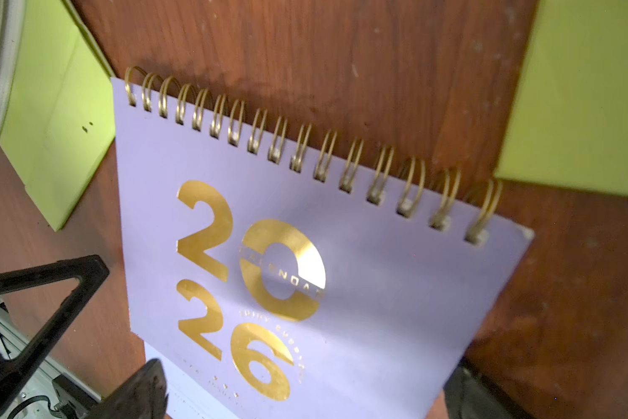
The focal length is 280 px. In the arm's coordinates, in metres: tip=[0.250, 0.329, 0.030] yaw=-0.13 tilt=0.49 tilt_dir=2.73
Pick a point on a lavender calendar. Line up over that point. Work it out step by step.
Lavender calendar: at (308, 299)
Where the gripper would land: (327, 348)
Offset right in the picture ≈ -0.007 m
Offset up in the picture ≈ 0.018 m
Picture right, in the arm's axes = (cos(yaw), sin(yaw)) = (cos(-0.13), sin(-0.13)) = (0.992, -0.130)
Picture up, in the arm's axes = (-sin(yaw), cos(yaw)) = (0.130, 0.992)
Move = offset right × picture right + offset up × picture up = -0.007 × (0.992, -0.130) + 0.018 × (0.130, 0.992) = (-0.005, 0.019) m
Goal = tip + move = (0.250, 0.329) + (-0.005, 0.019) = (0.245, 0.348) m
Distance to move = √((-0.005)² + 0.019²) = 0.01965 m
Lined up before moving (within 0.02 m)? 0.01965 < 0.02, so yes
